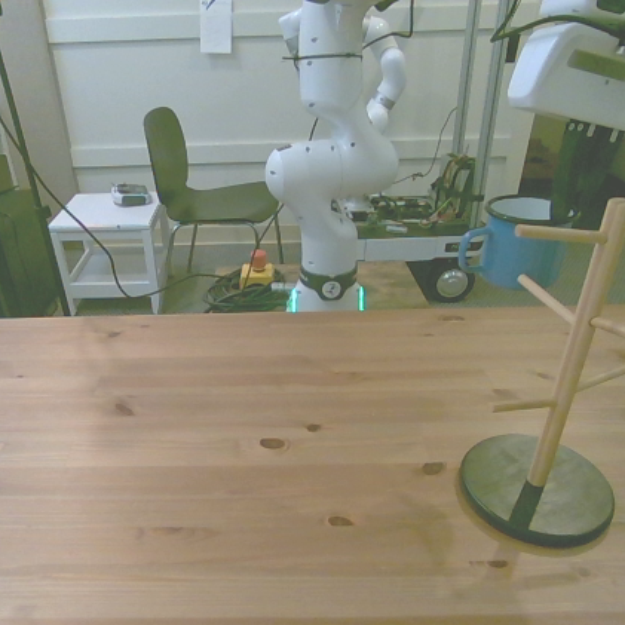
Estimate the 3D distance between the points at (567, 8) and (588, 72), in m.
0.059
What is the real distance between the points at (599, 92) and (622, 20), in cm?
5.9
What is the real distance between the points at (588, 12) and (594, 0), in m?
0.009
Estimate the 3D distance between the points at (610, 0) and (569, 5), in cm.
3.1
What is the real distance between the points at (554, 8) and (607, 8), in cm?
4.5
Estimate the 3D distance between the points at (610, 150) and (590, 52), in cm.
9.9
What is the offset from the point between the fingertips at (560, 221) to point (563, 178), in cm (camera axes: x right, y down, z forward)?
-0.8, -3.9, -1.9
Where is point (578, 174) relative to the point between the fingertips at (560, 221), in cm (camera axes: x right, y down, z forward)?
0.1, -4.0, -3.0
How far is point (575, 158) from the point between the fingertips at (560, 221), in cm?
6.6
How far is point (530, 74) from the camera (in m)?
0.522
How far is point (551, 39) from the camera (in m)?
0.506
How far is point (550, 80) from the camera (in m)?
0.519
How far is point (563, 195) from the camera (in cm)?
58.3
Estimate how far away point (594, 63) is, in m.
0.524
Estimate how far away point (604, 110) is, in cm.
54.1
